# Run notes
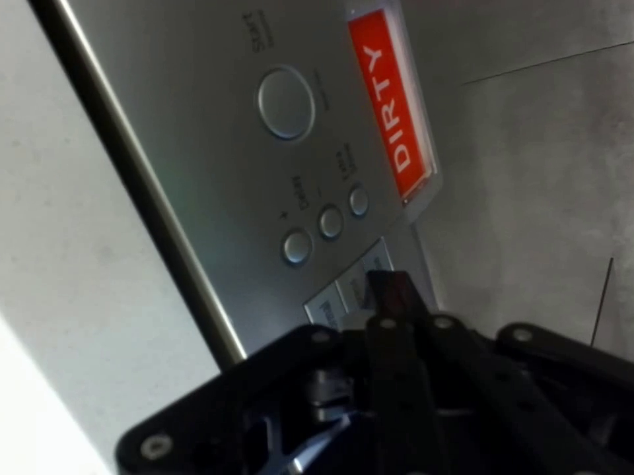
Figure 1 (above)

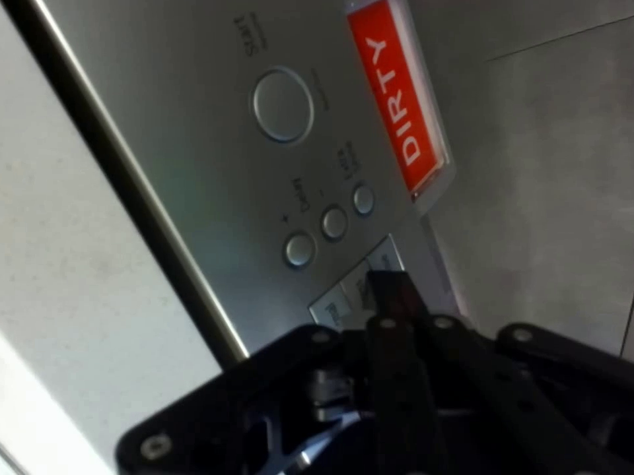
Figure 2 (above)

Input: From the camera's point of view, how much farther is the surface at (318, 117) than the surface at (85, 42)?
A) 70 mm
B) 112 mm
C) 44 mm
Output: C
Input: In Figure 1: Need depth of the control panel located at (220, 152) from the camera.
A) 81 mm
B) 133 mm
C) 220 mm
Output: B
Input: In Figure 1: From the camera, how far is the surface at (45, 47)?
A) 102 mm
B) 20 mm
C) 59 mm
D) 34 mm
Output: A
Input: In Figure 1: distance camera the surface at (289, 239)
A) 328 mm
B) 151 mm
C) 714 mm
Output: B
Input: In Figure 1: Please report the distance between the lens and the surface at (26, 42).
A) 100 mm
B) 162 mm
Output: A
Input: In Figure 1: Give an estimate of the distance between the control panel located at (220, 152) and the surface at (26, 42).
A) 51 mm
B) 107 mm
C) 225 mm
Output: A
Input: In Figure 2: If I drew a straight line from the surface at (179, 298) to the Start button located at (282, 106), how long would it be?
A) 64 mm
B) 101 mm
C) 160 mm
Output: A
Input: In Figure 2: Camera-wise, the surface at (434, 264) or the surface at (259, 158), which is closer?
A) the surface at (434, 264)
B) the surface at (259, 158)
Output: B
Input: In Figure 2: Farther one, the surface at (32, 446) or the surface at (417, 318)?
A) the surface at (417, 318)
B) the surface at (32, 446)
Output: B
